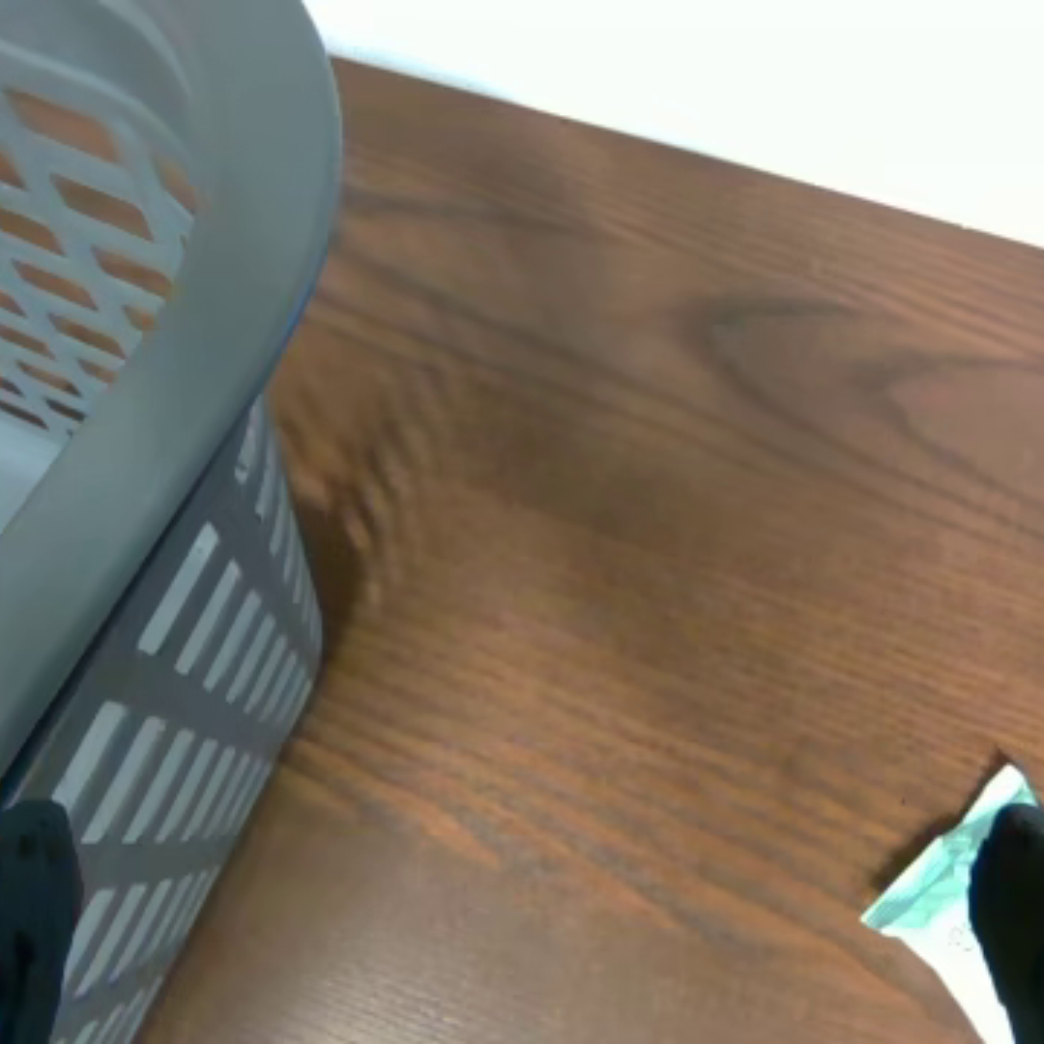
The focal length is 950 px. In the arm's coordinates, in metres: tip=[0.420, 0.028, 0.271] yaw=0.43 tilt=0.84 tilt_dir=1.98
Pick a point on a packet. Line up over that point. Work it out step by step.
Packet: at (923, 909)
Spot straight below the gripper: (491, 891)
Error right in the picture ≈ 0.163 m
Error up in the picture ≈ -0.004 m
Picture right, in the arm's axes = (cos(yaw), sin(yaw)) = (cos(0.43), sin(0.43)) = (0.909, 0.417)
Picture up, in the arm's axes = (-sin(yaw), cos(yaw)) = (-0.417, 0.909)
Move = error right × picture right + error up × picture up = 0.163 × (0.909, 0.417) + (-0.004) × (-0.417, 0.909) = (0.150, 0.064) m
Goal = tip + move = (0.420, 0.028) + (0.150, 0.064) = (0.570, 0.092) m
Distance to move = √(0.150² + 0.064²) = 0.163 m
Already lined up (within 0.02 m)? 0.163 ≥ 0.02, so no
